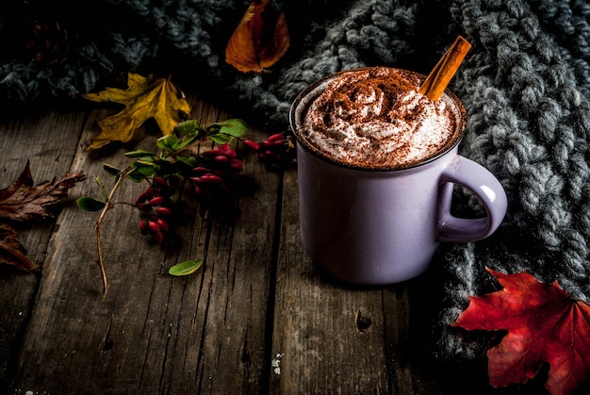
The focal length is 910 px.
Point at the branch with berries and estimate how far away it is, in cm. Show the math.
Location: (184, 173)
Endpoints: (95, 226), (286, 134)
Span in pixels = sqrt((286 - 95)^2 + (226 - 134)^2) = 212 px
Physical span ≈ 12.0 cm
Depth = focal length * physical span / span in pixels = 910 * 12.0 / 212 = 51.5 cm
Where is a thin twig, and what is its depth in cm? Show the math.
Location: (100, 224)
Endpoints: (103, 299), (121, 172)
Span in pixels = sqrt((121 - 103)^2 + (299 - 172)^2) = 128 px
Physical span ≈ 7.0 cm
Depth = focal length * physical span / span in pixels = 910 * 7.0 / 128 = 49.8 cm
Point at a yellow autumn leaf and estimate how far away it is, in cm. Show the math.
Location: (139, 108)
Endpoints: (98, 122), (183, 93)
Span in pixels = sqrt((183 - 98)^2 + (122 - 93)^2) = 90 px
Physical span ≈ 5.5 cm
Depth = focal length * physical span / span in pixels = 910 * 5.5 / 90 = 55.6 cm
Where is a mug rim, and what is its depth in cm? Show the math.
Location: (365, 166)
Endpoints: (289, 121), (463, 134)
Span in pixels = sqrt((463 - 289)^2 + (134 - 121)^2) = 174 px
Physical span ≈ 7.9 cm
Depth = focal length * physical span / span in pixels = 910 * 7.9 / 174 = 41.3 cm
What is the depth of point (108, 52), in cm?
56.7
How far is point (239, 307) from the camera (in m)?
0.455
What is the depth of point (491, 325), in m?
0.422
